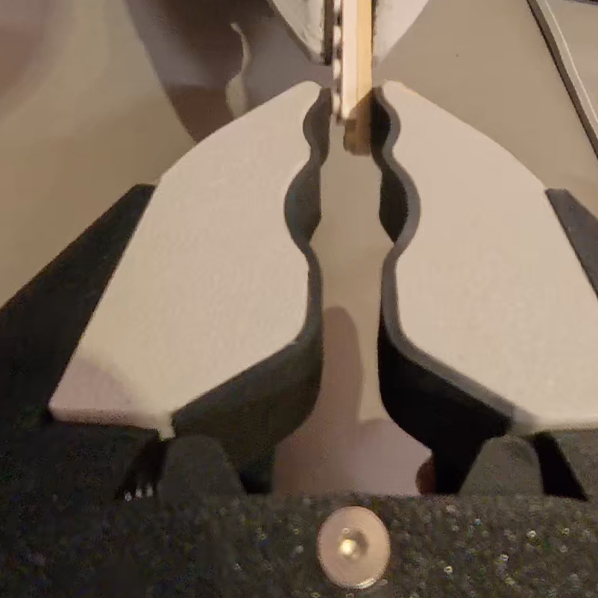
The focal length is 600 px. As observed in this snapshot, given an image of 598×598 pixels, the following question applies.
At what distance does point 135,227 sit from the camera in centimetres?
8.9

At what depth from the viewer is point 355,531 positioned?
0.059 metres

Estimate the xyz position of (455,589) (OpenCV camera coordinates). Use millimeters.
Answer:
(13, 21, 55)

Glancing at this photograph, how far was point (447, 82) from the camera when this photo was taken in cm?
24.9

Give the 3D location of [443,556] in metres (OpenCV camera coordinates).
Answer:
(0.012, 0.020, 0.056)

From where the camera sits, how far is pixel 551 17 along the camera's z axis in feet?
0.922

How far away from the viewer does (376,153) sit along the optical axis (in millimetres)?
121

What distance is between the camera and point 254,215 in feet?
0.295

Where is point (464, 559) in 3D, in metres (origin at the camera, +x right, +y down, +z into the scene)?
(0.014, 0.020, 0.056)

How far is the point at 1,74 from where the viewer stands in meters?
0.191

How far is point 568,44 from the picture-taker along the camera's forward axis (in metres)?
0.279

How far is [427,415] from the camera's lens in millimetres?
78
